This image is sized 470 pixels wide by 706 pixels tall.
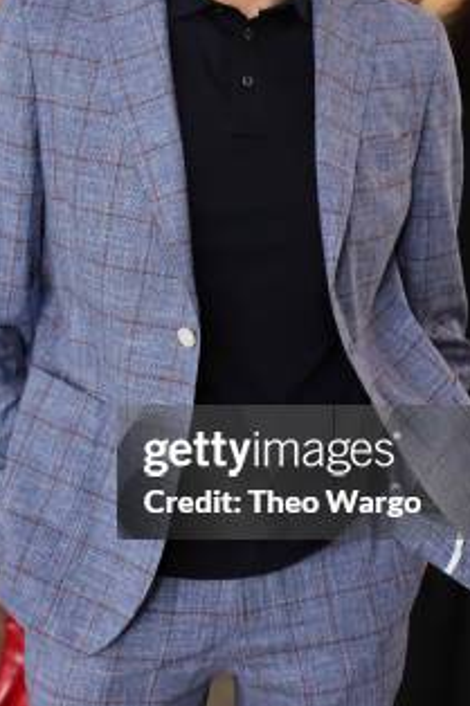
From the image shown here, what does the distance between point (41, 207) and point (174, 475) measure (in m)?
0.30

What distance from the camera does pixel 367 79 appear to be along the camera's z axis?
1.49 metres

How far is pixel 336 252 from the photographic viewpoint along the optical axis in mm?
1435

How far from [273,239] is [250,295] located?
61 millimetres

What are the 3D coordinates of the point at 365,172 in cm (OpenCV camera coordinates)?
(13, -18, 147)

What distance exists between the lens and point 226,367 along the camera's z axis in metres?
1.49

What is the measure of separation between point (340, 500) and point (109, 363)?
0.30 m

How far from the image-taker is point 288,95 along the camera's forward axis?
1.47 meters

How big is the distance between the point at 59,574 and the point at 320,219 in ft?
1.48

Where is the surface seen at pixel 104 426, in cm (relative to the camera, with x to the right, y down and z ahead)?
(-13, 7, 147)

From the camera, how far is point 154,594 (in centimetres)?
150

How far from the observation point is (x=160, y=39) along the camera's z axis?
1.42 metres

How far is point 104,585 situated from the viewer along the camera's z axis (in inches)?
58.5

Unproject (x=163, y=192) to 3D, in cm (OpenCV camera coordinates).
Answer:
(-7, -15, 139)

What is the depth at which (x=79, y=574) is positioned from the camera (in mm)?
1500

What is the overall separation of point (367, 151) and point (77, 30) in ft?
1.04

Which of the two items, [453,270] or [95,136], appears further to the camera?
[453,270]

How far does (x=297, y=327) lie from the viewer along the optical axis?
1.49 m

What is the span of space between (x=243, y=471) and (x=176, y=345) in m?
0.16

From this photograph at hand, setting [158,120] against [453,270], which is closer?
[158,120]
